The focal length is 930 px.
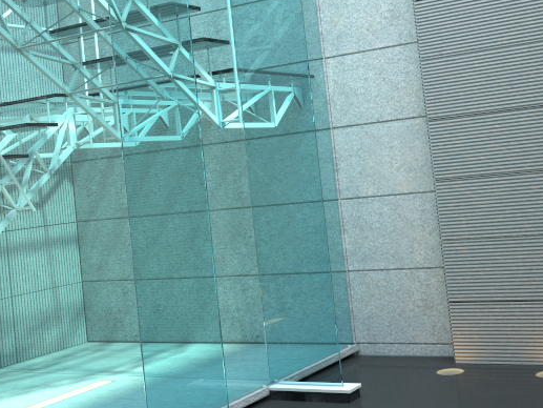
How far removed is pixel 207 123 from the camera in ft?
13.8

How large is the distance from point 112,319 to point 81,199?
0.48m

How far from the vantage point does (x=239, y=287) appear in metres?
4.34

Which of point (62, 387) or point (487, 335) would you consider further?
point (487, 335)

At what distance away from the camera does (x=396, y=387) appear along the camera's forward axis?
4470mm

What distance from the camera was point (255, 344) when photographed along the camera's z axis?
4425mm

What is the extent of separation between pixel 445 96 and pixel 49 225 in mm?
2317

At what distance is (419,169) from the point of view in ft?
16.6

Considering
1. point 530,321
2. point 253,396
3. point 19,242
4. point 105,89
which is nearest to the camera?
point 19,242

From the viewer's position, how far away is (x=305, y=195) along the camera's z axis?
14.2 feet

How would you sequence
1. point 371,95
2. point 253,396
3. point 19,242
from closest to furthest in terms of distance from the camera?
1. point 19,242
2. point 253,396
3. point 371,95

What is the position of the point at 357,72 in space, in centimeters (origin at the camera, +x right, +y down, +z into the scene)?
(48, -74, 519)

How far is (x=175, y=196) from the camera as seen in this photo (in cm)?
355

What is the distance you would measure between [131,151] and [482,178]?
1.93 metres

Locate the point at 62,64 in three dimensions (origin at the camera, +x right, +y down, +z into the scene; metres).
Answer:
(-0.78, -0.52, 3.39)

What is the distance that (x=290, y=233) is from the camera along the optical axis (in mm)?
4395

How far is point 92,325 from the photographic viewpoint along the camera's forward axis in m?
3.45

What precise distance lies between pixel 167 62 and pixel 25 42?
1.83ft

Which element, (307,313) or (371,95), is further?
(371,95)

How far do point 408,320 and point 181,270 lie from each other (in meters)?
1.97

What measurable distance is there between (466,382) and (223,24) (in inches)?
79.4

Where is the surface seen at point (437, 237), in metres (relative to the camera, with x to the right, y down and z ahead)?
(0.88, 0.17, 5.04)

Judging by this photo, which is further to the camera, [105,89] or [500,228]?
[500,228]
